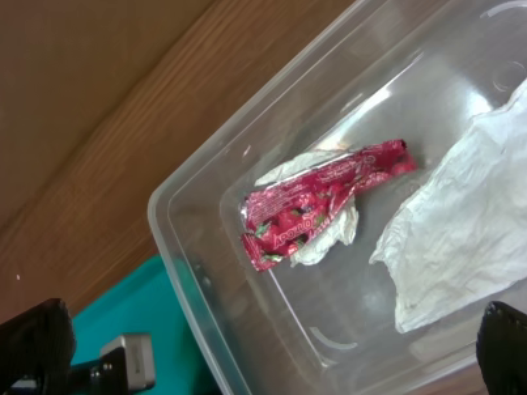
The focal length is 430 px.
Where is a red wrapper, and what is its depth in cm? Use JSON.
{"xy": [290, 211], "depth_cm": 31.7}
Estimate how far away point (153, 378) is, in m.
0.32
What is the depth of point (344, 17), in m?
0.25
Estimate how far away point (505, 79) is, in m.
0.29
